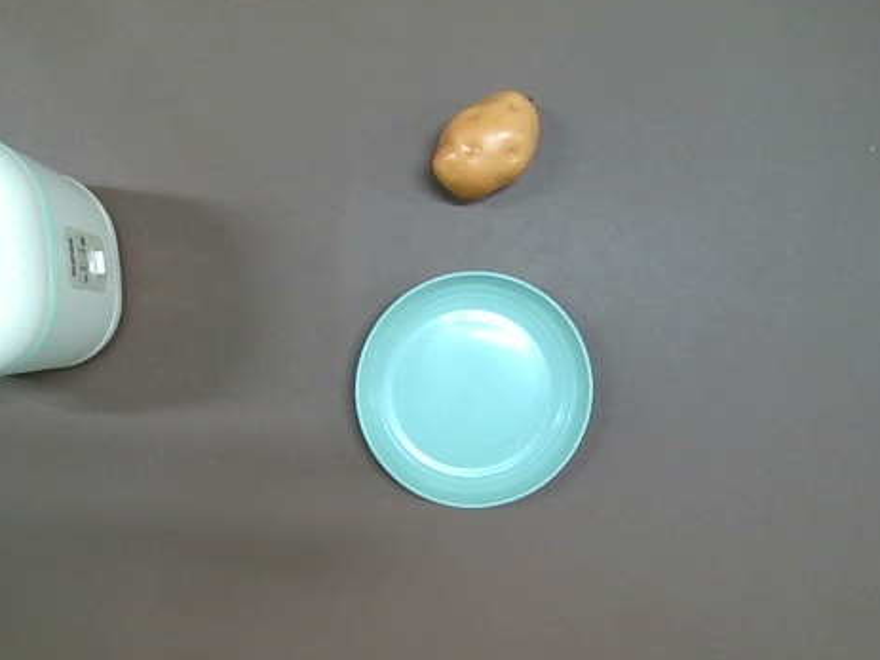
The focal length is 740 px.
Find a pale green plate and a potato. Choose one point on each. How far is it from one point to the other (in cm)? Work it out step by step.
Pale green plate: pixel (474, 387), depth ≈ 62.9 cm
Potato: pixel (491, 139), depth ≈ 55.9 cm
Difference in the image plane ≈ 18.5 cm
Depth difference = 62.9 − 55.9 = 7.0 cm
Distance = √(difference in the image plane² + depth difference²) = √(18.5² + 7.0²) = 19.8 cm
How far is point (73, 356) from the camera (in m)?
0.58
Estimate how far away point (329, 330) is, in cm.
63.6
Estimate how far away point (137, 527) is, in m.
0.66
